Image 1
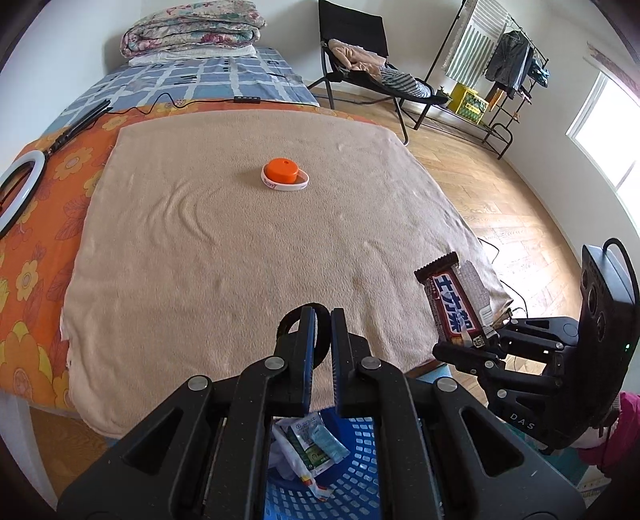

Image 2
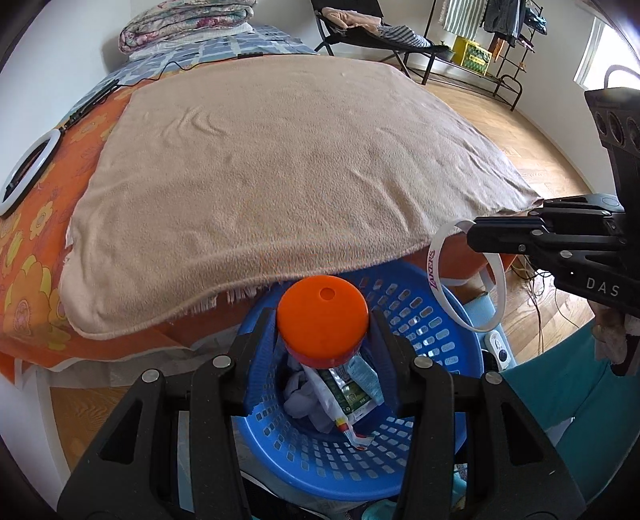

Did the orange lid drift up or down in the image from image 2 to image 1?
Up.
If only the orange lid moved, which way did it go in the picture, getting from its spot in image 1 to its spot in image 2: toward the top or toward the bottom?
Toward the bottom.
